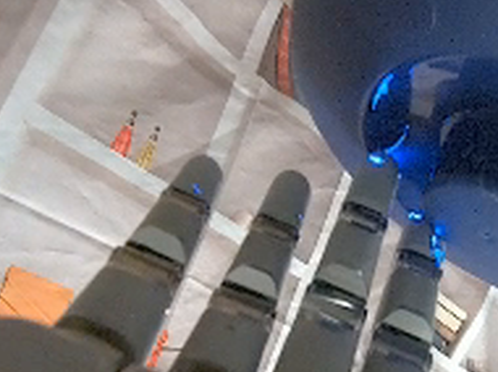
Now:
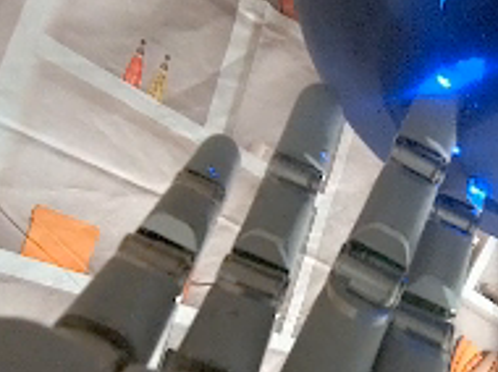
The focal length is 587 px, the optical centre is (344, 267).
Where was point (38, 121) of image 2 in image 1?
[21, 186]
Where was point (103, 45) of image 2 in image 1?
[94, 115]
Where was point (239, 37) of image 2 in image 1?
[232, 111]
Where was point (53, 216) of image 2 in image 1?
[27, 277]
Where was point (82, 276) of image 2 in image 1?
hidden
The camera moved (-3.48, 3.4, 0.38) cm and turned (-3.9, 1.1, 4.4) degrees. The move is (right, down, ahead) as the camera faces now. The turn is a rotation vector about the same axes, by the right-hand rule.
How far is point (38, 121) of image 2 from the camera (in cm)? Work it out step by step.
Match in image 1: (21, 186)
Lens distortion: small, but non-square pixels can throw off triangulation
Depth by eye ≈ 46.9 cm
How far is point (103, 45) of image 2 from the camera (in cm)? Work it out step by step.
Match in image 1: (94, 115)
Lens distortion: small, but non-square pixels can throw off triangulation
Depth by eye ≈ 50.0 cm
